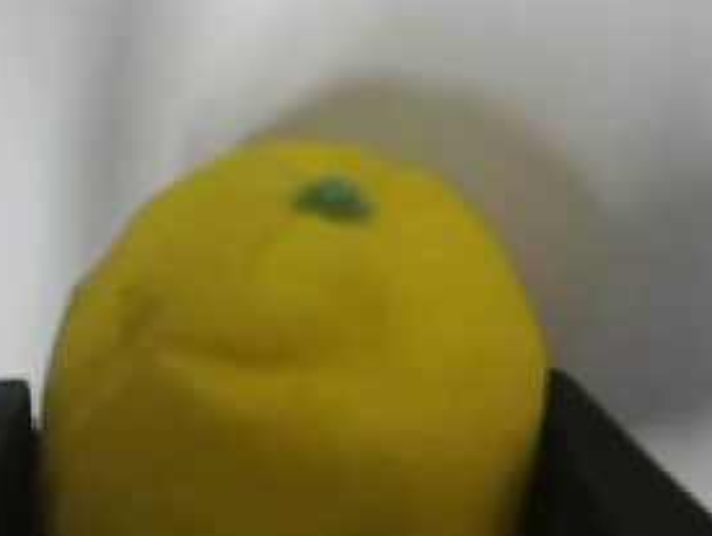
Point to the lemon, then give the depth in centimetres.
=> [283, 506], 10 cm
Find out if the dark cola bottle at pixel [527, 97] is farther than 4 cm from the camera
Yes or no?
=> not in view
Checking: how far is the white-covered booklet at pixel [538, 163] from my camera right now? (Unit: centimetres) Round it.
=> no white-covered booklet in this image
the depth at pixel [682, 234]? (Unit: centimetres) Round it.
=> 12 cm
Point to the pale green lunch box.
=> not in view
